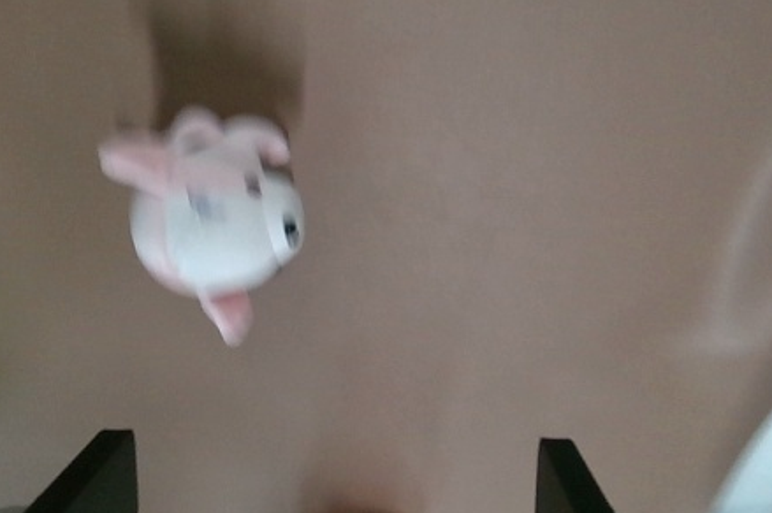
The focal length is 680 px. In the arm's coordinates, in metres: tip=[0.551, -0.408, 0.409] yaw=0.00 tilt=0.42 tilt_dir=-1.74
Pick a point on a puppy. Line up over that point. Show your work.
Puppy: at (208, 215)
Where the gripper would land: (403, 48)
Offset right in the image: about -0.126 m
Offset up in the image: about -0.081 m
Image right, in the arm's axes = (cos(yaw), sin(yaw)) = (cos(0.00), sin(0.00)) = (1.000, 0.000)
Image up, in the arm's axes = (-sin(yaw), cos(yaw)) = (0.000, 1.000)
Move = offset right * image right + offset up * image up = -0.126 * (1.000, 0.000) + (-0.081) * (0.000, 1.000) = (-0.126, -0.081) m
New position = tip + move = (0.551, -0.408) + (-0.126, -0.081) = (0.425, -0.489) m
Distance to move = sqrt((-0.126)^2 + (-0.081)^2) = 0.150 m
Lined up to begin with (within 0.02 m)? 0.150 >= 0.02, so no
